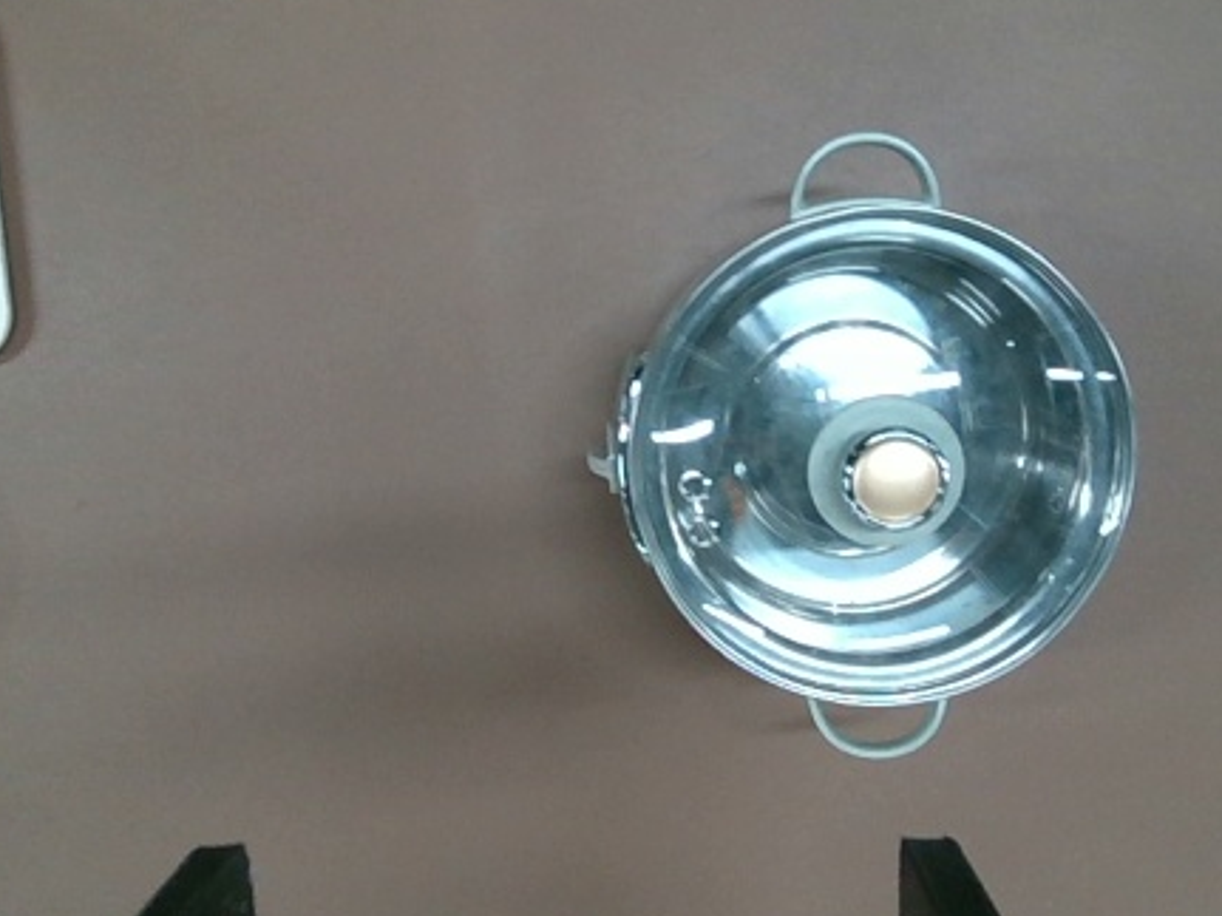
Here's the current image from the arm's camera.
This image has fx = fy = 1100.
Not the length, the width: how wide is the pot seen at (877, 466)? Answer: 9.6 inches
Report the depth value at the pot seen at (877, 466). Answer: 18.6 inches
